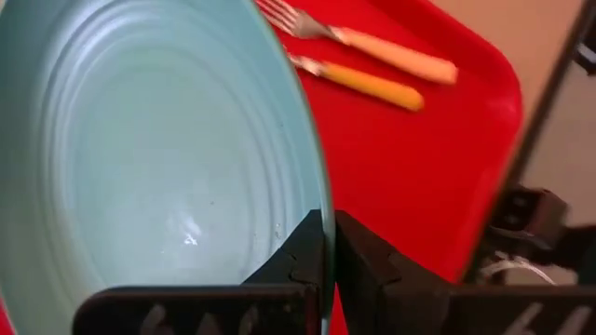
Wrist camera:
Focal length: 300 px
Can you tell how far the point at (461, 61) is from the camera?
I'd estimate 33.3cm.

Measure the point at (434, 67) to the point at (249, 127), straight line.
The distance is about 27.1cm.

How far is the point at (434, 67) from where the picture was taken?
Around 31.9cm.

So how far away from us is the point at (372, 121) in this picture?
It's about 31.5cm away.

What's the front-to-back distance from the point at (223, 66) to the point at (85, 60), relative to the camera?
By about 2.7cm.

